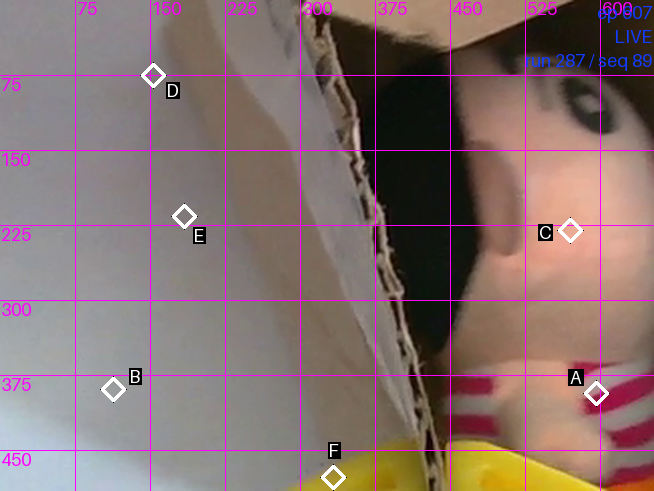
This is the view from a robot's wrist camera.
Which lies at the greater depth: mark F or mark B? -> Mark B.
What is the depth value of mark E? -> ~0.287 m.
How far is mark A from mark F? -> ~0.132 m.
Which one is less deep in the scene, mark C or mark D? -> Mark C.
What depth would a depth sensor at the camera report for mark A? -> ~0.196 m.
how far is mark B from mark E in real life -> ~0.062 m.
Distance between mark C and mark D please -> ~0.167 m.
